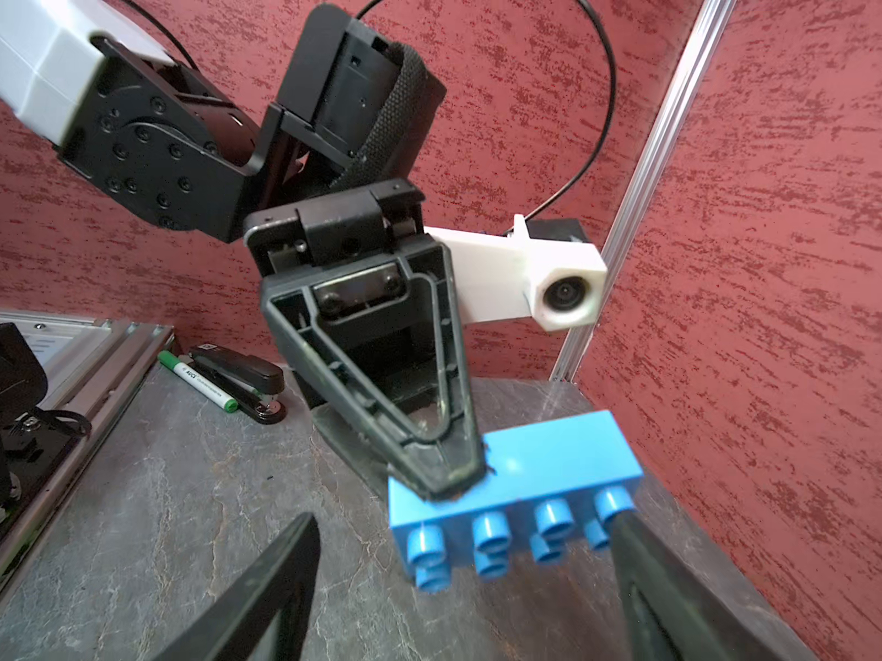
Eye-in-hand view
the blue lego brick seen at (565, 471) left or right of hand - right
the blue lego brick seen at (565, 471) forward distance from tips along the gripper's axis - 0.6 centimeters
